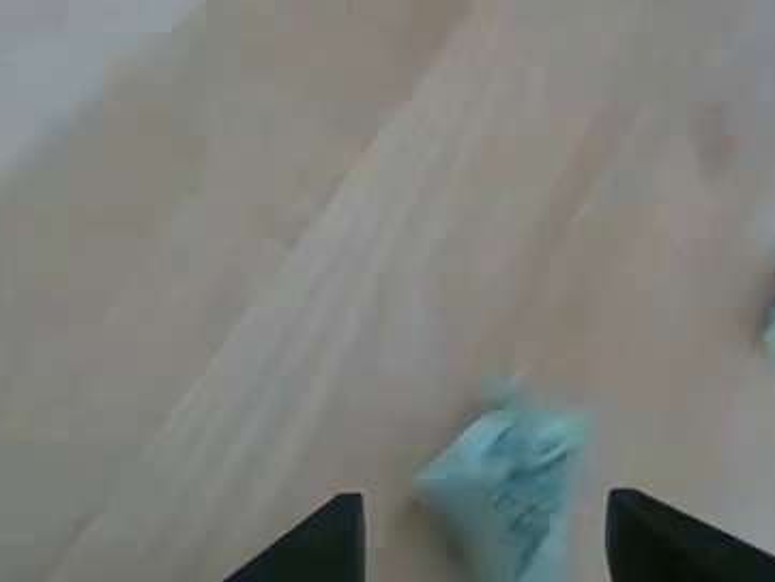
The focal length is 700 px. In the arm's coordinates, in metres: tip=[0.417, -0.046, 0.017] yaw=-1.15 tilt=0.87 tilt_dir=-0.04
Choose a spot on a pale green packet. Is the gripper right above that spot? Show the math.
Pale green packet: at (503, 497)
Going straight down, the gripper lands at: (424, 536)
Gap right in the picture: about 0.013 m
Gap up in the picture: about 0.007 m
Picture right, in the arm's axes = (cos(yaw), sin(yaw)) = (cos(-1.15), sin(-1.15)) = (0.408, -0.913)
Picture up, in the arm's axes = (-sin(yaw), cos(yaw)) = (0.913, 0.408)
Move = gap right * picture right + gap up * picture up = 0.013 * (0.408, -0.913) + 0.007 * (0.913, 0.408) = (0.012, -0.009) m
New position = tip + move = (0.417, -0.046) + (0.012, -0.009) = (0.429, -0.055) m
Length of the move = sqrt(0.012^2 + (-0.009)^2) = 0.015 m
Lined up (within 0.02 m)? 0.015 < 0.02, so yes
